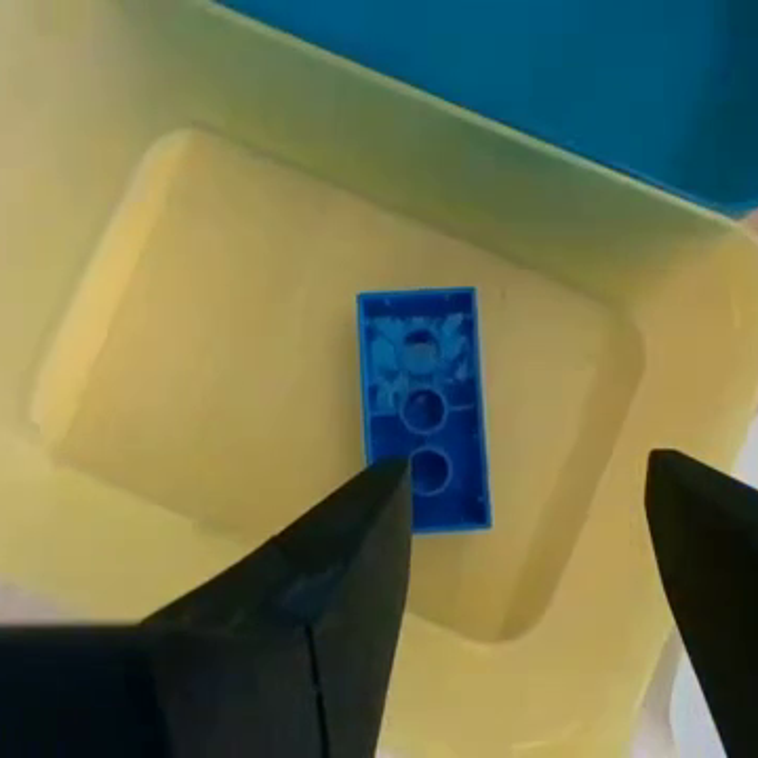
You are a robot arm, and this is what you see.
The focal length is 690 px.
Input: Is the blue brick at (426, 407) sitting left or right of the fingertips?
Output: left
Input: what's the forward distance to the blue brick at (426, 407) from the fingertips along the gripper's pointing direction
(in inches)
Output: 2.9
